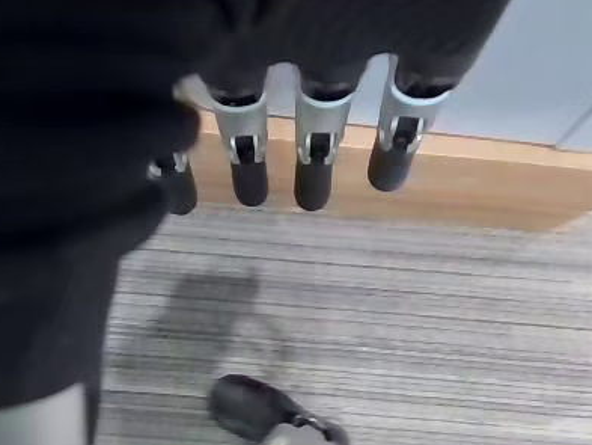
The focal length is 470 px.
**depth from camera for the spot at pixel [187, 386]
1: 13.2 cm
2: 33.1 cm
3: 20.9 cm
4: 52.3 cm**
4

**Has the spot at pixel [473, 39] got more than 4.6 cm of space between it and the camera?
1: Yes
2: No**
1

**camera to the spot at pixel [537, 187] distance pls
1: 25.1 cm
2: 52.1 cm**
2

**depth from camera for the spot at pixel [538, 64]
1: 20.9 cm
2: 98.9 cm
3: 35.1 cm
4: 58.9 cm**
3

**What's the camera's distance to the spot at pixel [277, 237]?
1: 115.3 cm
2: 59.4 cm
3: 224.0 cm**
2

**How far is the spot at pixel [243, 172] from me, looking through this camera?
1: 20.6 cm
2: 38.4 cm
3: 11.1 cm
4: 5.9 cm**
1

